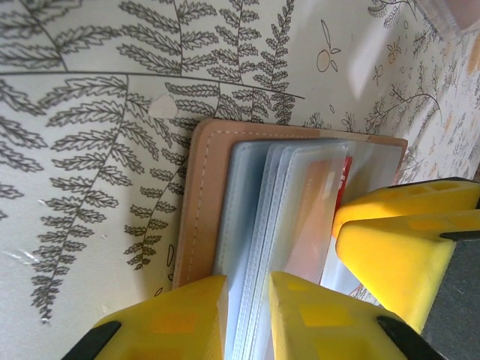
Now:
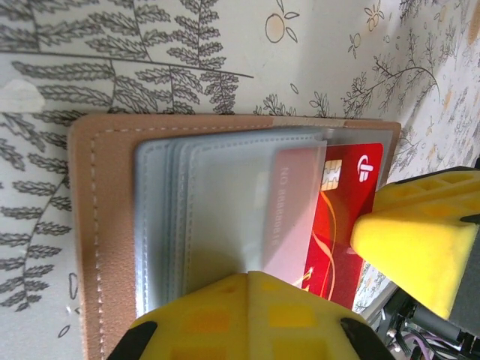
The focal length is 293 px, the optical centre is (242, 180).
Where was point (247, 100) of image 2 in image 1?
[298, 116]
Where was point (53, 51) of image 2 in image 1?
[188, 75]
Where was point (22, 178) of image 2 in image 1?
[156, 166]
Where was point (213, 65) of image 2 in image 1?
[280, 88]
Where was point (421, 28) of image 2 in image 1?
[429, 61]
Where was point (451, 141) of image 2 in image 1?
[449, 161]
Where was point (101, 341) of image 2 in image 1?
hidden
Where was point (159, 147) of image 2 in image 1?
[249, 147]
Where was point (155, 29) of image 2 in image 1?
[248, 61]
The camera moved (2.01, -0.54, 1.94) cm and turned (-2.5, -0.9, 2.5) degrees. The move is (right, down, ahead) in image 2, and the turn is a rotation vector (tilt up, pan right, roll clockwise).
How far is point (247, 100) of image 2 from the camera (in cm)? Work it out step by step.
Same point in image 1: (298, 116)
Lens distortion: small
Corrected for the turn = (298, 116) rotated by (2.5, 0.9, -2.5) degrees = (300, 100)
Shift in x = 300 - 247 = 53 px
Pixels from centre = 300 - 242 = 58 px
Depth = (focal length × move right - pixels from centre × move ahead) / shift = (293 × 2.01 - 58 × 1.94) / 53 = (588.93 - 112.52) / 53 = 476.41 / 53 = 9.0 cm
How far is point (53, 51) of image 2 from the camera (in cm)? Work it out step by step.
Same point in image 1: (188, 75)
Lens distortion: small
Corrected for the turn = (188, 75) rotated by (2.5, 0.9, -2.5) degrees = (187, 63)
Shift in x = 187 - 53 = 134 px
Pixels from centre = 187 - 242 = -55 px
Depth = (focal length × move right - pixels from centre × move ahead) / shift = (293 × 2.01 - (-55) × 1.94) / 134 = (588.93 - (-106.7)) / 134 = 695.63 / 134 = 5.2 cm
